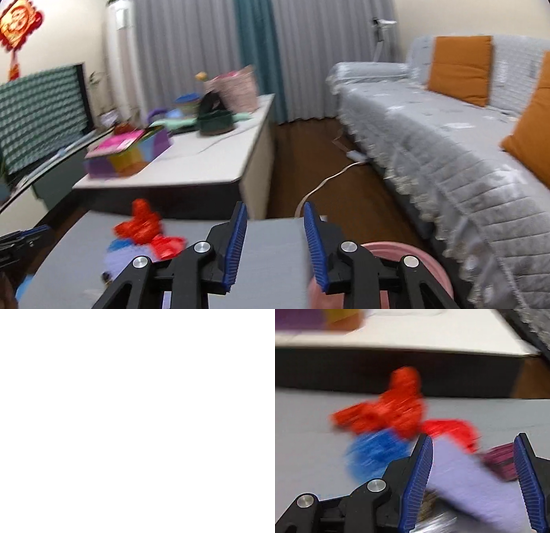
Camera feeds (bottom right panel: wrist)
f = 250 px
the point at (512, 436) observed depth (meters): 0.38
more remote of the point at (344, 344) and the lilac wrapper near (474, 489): point at (344, 344)
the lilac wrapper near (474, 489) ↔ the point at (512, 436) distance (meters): 0.16
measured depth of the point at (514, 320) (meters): 1.47
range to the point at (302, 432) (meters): 0.36
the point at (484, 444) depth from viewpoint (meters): 0.36
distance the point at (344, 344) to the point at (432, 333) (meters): 0.16
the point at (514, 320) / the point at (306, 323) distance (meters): 1.50
